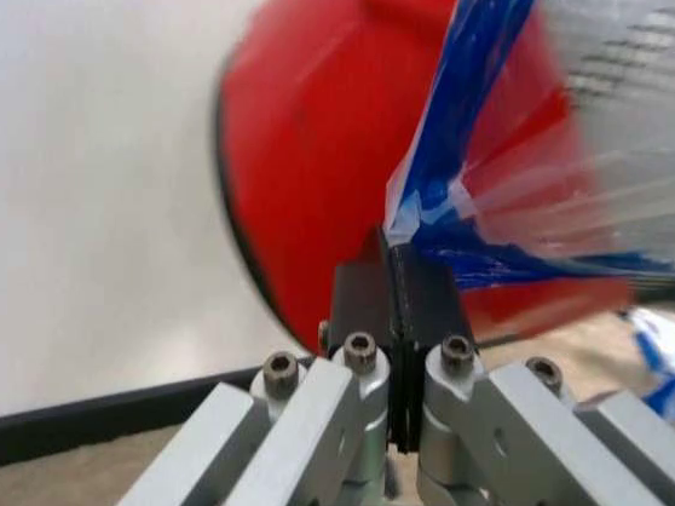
estimated depth of the surface at column 422, row 17: 5.4 inches
closest between the surface at column 21, row 418 and the surface at column 437, row 217: The surface at column 437, row 217
sensor-to-surface at column 483, row 248 distance: 4.8 inches
the surface at column 561, row 348 z-depth: 29.5 inches
the surface at column 485, row 162 camera distance: 4.7 inches
the surface at column 417, row 173 camera distance: 5.0 inches
direct distance the surface at column 561, row 348–the surface at column 437, row 217: 30.0 inches
